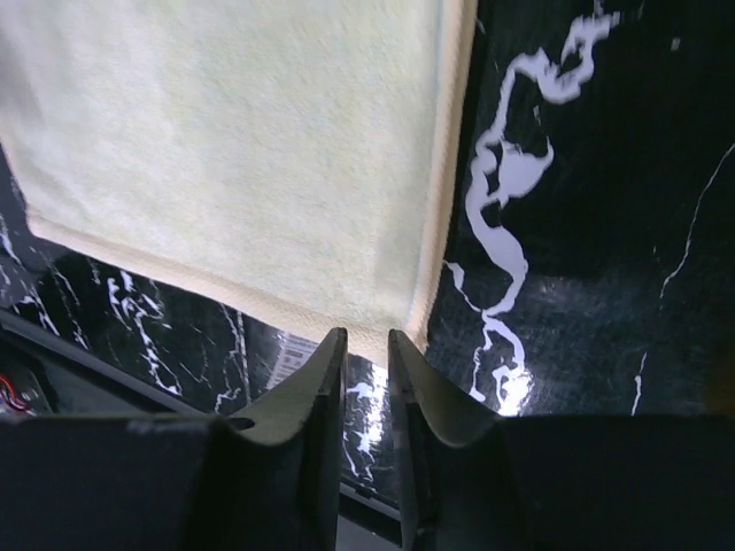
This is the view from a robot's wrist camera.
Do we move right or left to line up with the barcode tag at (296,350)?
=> left
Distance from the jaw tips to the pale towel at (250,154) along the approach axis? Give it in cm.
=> 7.5 cm
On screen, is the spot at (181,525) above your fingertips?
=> no
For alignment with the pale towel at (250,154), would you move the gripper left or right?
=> left
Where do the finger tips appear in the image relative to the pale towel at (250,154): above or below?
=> below
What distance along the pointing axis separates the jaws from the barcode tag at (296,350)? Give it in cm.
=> 4.0 cm
